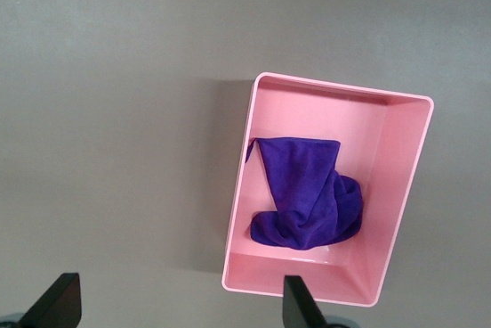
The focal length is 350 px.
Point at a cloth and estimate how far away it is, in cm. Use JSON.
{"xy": [317, 200], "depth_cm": 55.3}
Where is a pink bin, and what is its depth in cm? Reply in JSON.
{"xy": [379, 127], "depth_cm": 56.0}
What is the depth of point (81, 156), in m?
0.570
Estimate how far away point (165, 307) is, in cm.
63.8
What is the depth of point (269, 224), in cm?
57.3
